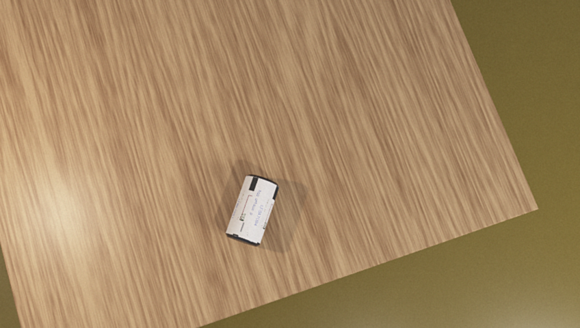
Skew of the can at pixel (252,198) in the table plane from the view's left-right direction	71 degrees
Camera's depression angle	78 degrees
